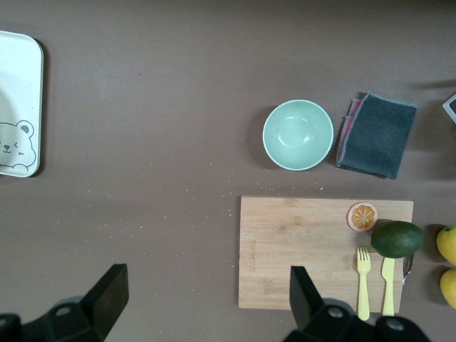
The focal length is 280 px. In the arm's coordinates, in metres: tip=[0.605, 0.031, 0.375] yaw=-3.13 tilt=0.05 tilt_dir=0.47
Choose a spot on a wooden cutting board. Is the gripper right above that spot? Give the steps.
Wooden cutting board: at (287, 231)
Going straight down, the gripper lands at: (231, 176)
Error right in the image ≈ 0.109 m
Error up in the image ≈ -0.107 m
Image right, in the arm's axes = (cos(yaw), sin(yaw)) = (cos(-3.13), sin(-3.13)) = (-1.000, -0.012)
Image up, in the arm's axes = (-sin(yaw), cos(yaw)) = (0.012, -1.000)
Move = error right × image right + error up × image up = 0.109 × (-1.000, -0.012) + (-0.107) × (0.012, -1.000) = (-0.110, 0.106) m
New position = tip + move = (0.605, 0.031) + (-0.110, 0.106) = (0.495, 0.137) m
Length of the move = √((-0.110)² + 0.106²) = 0.153 m
Lined up (within 0.02 m)? 0.153 ≥ 0.02, so no
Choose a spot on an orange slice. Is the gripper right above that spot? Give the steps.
Orange slice: at (361, 215)
Going straight down, the gripper lands at: (231, 176)
Error right in the image ≈ 0.248 m
Error up in the image ≈ -0.075 m
Image right, in the arm's axes = (cos(yaw), sin(yaw)) = (cos(-3.13), sin(-3.13)) = (-1.000, -0.012)
Image up, in the arm's axes = (-sin(yaw), cos(yaw)) = (0.012, -1.000)
Move = error right × image right + error up × image up = 0.248 × (-1.000, -0.012) + (-0.075) × (0.012, -1.000) = (-0.249, 0.072) m
New position = tip + move = (0.605, 0.031) + (-0.249, 0.072) = (0.356, 0.103) m
Length of the move = √((-0.249)² + 0.072²) = 0.259 m
Lined up (within 0.02 m)? 0.259 ≥ 0.02, so no
